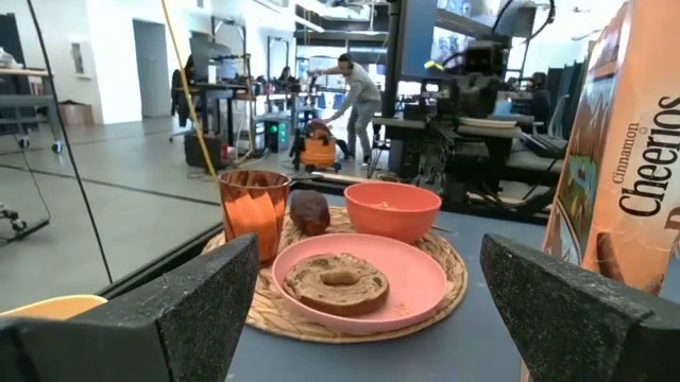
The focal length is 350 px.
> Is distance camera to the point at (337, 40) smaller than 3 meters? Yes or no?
no
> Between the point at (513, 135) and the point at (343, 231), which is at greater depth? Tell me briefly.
The point at (513, 135) is further away.
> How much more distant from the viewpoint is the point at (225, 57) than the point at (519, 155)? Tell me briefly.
by 3.00 meters
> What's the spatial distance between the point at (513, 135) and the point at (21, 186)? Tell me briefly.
Around 3.93 meters.
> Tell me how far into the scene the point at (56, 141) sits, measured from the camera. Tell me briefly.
4.44 meters or so.
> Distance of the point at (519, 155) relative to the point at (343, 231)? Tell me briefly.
Straight line: 0.75 meters.
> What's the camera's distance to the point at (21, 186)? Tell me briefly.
3.03 meters.
